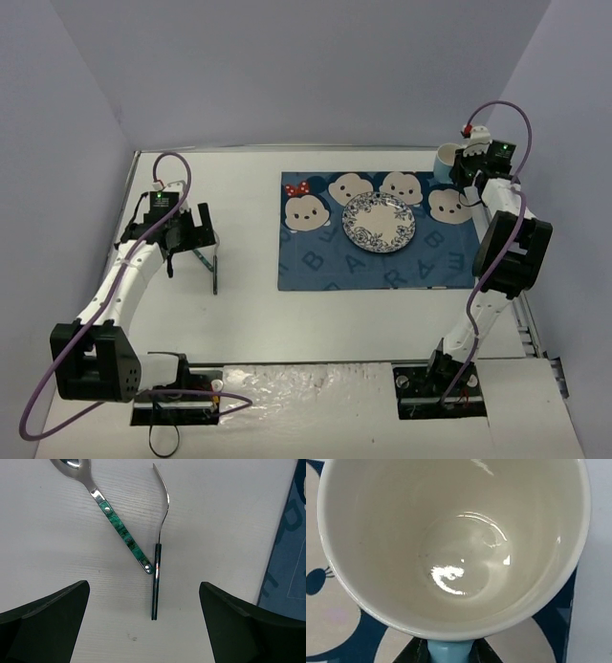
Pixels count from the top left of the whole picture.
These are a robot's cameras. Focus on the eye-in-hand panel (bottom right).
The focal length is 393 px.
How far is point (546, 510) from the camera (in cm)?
13.6
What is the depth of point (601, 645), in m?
0.262
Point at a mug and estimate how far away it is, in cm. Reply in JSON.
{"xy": [452, 498], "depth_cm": 15.7}
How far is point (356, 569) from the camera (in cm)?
12.2
